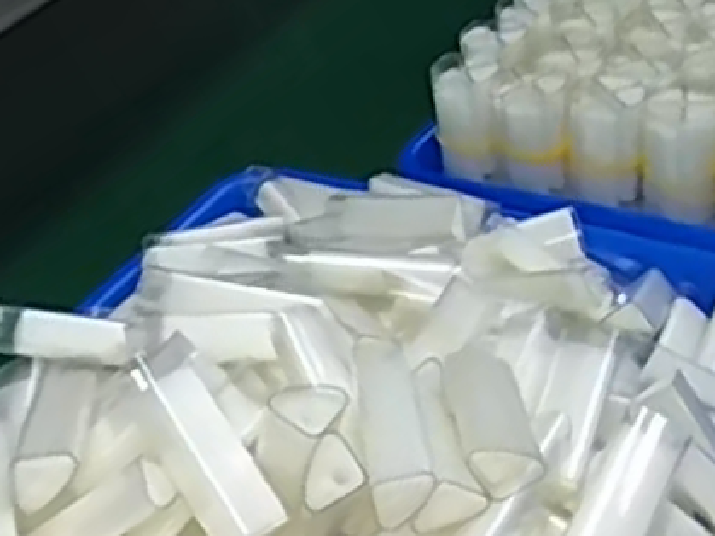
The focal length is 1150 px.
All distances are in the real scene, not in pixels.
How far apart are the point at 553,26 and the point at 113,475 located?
348 mm

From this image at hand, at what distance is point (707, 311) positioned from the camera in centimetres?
49.2

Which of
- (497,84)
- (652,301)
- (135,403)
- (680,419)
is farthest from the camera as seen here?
(497,84)

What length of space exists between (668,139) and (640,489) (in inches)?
8.64

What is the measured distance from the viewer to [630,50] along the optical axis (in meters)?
0.560

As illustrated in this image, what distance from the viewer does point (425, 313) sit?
1.365 feet

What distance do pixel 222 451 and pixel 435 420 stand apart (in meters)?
0.064

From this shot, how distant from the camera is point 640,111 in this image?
516 mm

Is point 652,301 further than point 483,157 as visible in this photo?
No

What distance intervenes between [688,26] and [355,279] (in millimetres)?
249

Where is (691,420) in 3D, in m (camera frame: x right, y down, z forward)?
(0.117, 0.054, 0.393)

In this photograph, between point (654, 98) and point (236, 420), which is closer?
point (236, 420)

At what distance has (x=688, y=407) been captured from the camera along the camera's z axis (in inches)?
15.59

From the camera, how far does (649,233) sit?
0.524 meters

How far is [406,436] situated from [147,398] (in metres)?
0.077

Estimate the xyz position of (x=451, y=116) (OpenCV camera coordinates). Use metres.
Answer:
(0.047, -0.075, 0.569)

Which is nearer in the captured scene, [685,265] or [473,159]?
[685,265]

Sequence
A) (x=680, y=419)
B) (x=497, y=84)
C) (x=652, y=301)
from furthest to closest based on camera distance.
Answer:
(x=497, y=84) → (x=652, y=301) → (x=680, y=419)

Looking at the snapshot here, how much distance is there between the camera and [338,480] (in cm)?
31.8

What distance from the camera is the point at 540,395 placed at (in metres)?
0.396

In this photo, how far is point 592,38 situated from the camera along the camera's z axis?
574 mm

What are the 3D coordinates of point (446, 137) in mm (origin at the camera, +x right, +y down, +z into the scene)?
(45, -66, 581)

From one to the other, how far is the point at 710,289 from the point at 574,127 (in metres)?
0.102
